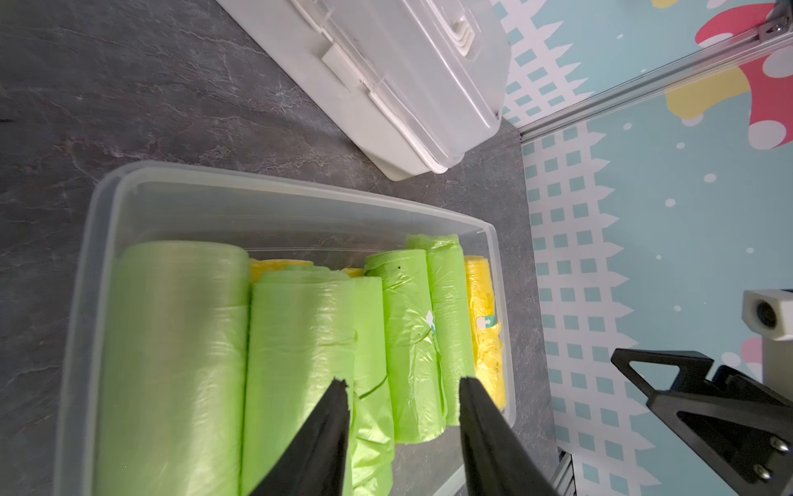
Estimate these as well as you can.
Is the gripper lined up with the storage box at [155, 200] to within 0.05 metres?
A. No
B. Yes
A.

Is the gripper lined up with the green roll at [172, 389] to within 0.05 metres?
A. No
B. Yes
A.

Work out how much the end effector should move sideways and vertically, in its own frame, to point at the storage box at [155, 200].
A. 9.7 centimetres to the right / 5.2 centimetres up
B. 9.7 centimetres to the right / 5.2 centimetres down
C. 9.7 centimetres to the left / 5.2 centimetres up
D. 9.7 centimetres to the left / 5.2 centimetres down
C.

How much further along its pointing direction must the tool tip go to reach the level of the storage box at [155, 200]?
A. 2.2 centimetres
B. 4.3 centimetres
B.

